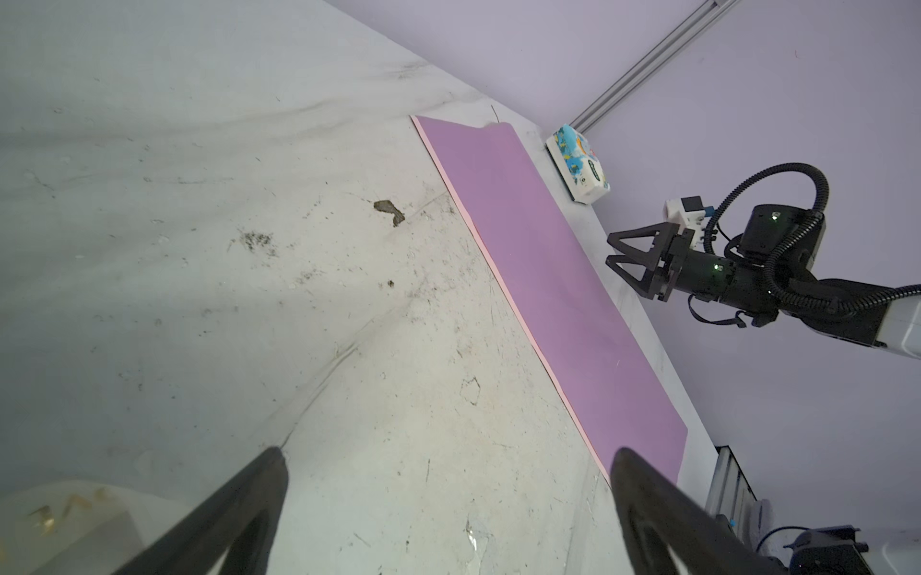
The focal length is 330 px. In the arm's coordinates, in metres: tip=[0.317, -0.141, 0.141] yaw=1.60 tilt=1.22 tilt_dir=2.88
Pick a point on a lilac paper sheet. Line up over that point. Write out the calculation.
Lilac paper sheet: at (580, 336)
Going straight down, the gripper lands at: (306, 506)
Gap right in the picture ≈ 0.317 m
Gap up in the picture ≈ 0.196 m
Picture right, in the arm's axes = (cos(yaw), sin(yaw)) = (cos(1.60), sin(1.60)) = (-0.029, 1.000)
Picture up, in the arm's axes = (-sin(yaw), cos(yaw)) = (-1.000, -0.029)
Move = gap right × picture right + gap up × picture up = 0.317 × (-0.029, 1.000) + 0.196 × (-1.000, -0.029) = (-0.205, 0.311) m
Goal = tip + move = (0.317, -0.141) + (-0.205, 0.311) = (0.112, 0.170) m
Distance to move = √((-0.205)² + 0.311²) = 0.372 m
Lined up before moving (within 0.02 m)? 0.372 ≥ 0.02, so no
